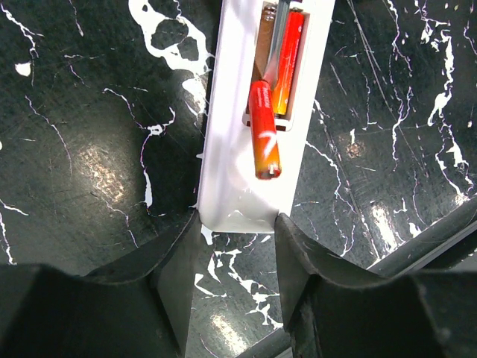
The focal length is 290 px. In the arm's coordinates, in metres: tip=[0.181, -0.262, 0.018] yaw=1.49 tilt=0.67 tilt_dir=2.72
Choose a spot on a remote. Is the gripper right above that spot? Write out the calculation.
Remote: at (227, 171)
Going straight down, the gripper lands at: (235, 219)
Gap right in the image ≈ -0.005 m
Gap up in the image ≈ 0.027 m
Image right, in the arm's axes = (cos(yaw), sin(yaw)) = (cos(1.49), sin(1.49)) = (0.081, 0.997)
Image up, in the arm's axes = (-sin(yaw), cos(yaw)) = (-0.997, 0.081)
Move = gap right × image right + gap up × image up = -0.005 × (0.081, 0.997) + 0.027 × (-0.997, 0.081) = (-0.027, -0.003) m
New position = tip + move = (0.181, -0.262) + (-0.027, -0.003) = (0.154, -0.265) m
Length of the move = √((-0.027)² + (-0.003)²) = 0.027 m
Lined up (within 0.02 m)? 0.027 ≥ 0.02, so no
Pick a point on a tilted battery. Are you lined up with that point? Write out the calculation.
Tilted battery: at (264, 134)
Going straight down, the gripper lands at: (235, 219)
Gap right in the image ≈ 0.004 m
Gap up in the image ≈ 0.045 m
Image right, in the arm's axes = (cos(yaw), sin(yaw)) = (cos(1.49), sin(1.49)) = (0.081, 0.997)
Image up, in the arm's axes = (-sin(yaw), cos(yaw)) = (-0.997, 0.081)
Move = gap right × image right + gap up × image up = 0.004 × (0.081, 0.997) + 0.045 × (-0.997, 0.081) = (-0.045, 0.008) m
New position = tip + move = (0.181, -0.262) + (-0.045, 0.008) = (0.136, -0.254) m
Length of the move = √((-0.045)² + 0.008²) = 0.046 m
Lined up (within 0.02 m)? 0.046 ≥ 0.02, so no
